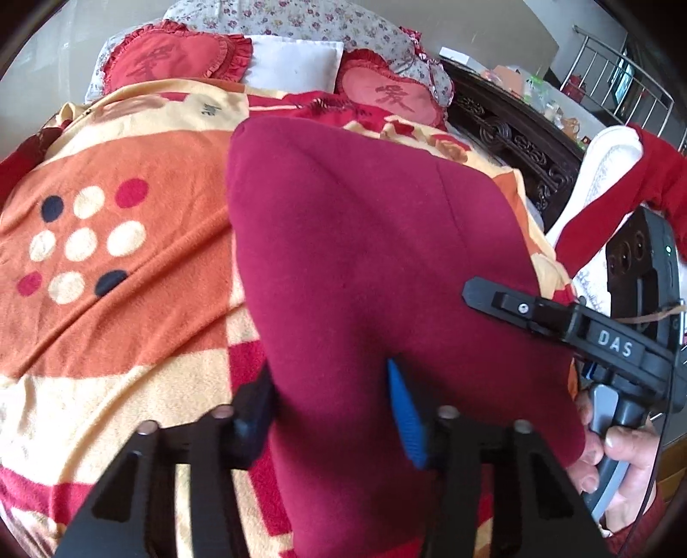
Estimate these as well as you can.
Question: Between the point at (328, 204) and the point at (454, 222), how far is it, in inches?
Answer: ~3.6 in

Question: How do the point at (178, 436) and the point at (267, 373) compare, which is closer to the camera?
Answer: The point at (178, 436) is in front.

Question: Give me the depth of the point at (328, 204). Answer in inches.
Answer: I'd estimate 5.2 in.

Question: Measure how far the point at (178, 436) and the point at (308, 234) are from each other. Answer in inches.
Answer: Straight line: 4.1 in.

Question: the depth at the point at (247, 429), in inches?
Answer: 2.8 in, roughly.

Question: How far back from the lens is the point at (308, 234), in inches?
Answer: 4.9 in or so.

